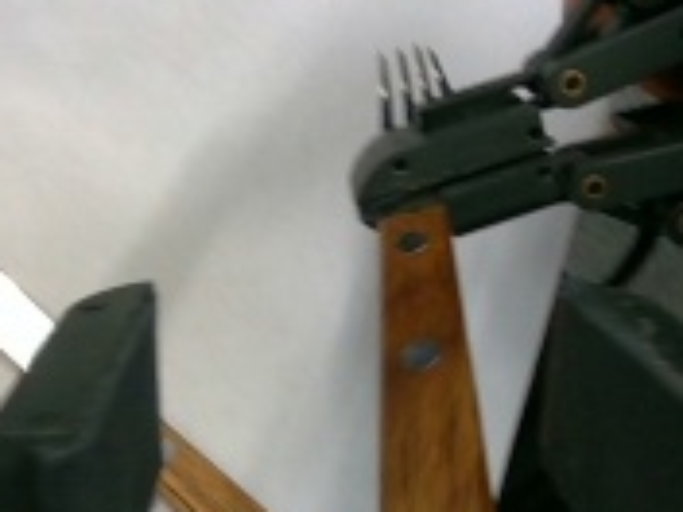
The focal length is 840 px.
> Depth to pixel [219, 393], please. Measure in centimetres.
It's about 21.8 centimetres away.
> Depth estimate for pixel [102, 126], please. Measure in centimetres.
Approximately 24.5 centimetres.
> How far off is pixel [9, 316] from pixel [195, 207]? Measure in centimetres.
I'd say 6.2 centimetres.
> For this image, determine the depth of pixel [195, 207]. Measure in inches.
Around 9.6 inches.
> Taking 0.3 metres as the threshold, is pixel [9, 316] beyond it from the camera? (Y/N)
N
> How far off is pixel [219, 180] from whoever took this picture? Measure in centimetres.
Somewhere near 25.0 centimetres.
